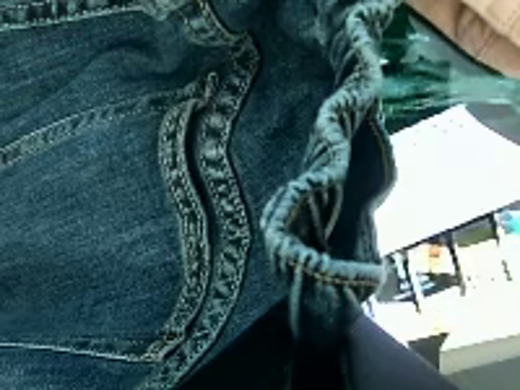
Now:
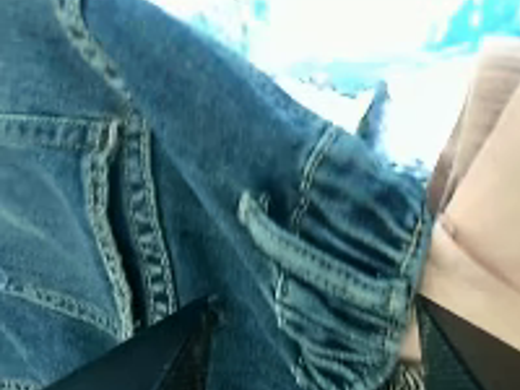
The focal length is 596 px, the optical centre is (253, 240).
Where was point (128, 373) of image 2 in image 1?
on the gripper
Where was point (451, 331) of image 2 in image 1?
on the gripper
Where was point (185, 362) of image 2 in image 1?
on the gripper
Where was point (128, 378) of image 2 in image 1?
on the gripper
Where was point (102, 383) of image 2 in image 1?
on the gripper
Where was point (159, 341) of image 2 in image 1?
on the gripper
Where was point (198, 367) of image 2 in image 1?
on the gripper
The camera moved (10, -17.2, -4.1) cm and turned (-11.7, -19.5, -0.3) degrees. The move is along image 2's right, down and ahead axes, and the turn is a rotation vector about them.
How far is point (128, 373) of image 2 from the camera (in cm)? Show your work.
In image 1: it moves with the camera, so can't triangulate
Depth by eye ≈ 11.5 cm
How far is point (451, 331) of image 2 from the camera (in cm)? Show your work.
In image 1: it moves with the camera, so can't triangulate
Depth by eye ≈ 13.7 cm
